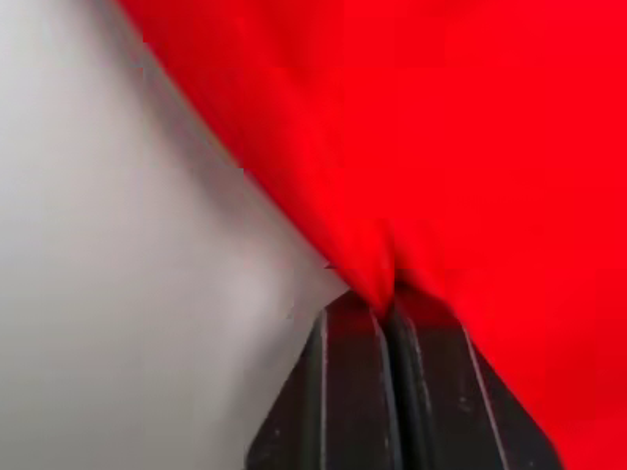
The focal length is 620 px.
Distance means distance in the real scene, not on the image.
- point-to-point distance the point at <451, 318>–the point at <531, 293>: 1.1 in
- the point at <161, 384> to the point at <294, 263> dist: 1.0 in
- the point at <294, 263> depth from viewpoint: 3.7 in
